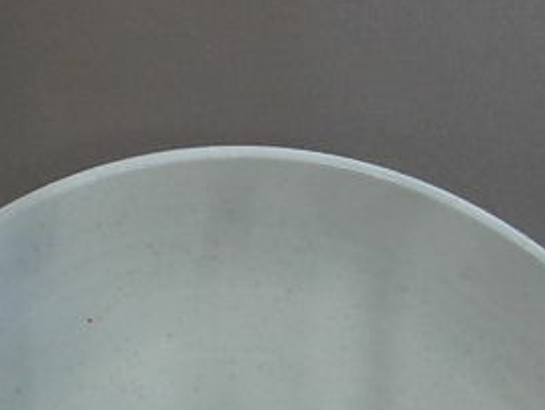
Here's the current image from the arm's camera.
Question: How far would I have to move to get from point (331,404) to point (456,173) in a straight line? Give it in inches.
Answer: Around 2.5 inches, point to point.

Question: How far apart are point (80,41) and point (426,33) in real space, point to point? Give it in inches.
Answer: Just about 3.5 inches.

Question: distance camera point (306,80)
Give it in inches.
Answer: Close to 9.5 inches.

Question: Using depth, how far is point (359,201) from point (306,80)? Give it in inches.
Answer: Just about 1.7 inches.

Question: Say the depth of point (331,404). Give it in inches.
Answer: That's 8.6 inches.

Question: From the camera's point of view, is point (80,41) more than 7 inches away? (Y/N)
Answer: Y.

Question: Depth to point (339,266), please. Give it in inches.
Answer: Close to 8.6 inches.

Question: Give the depth of point (359,201) relative to the camera. Give it in inches.
Answer: Close to 8.4 inches.

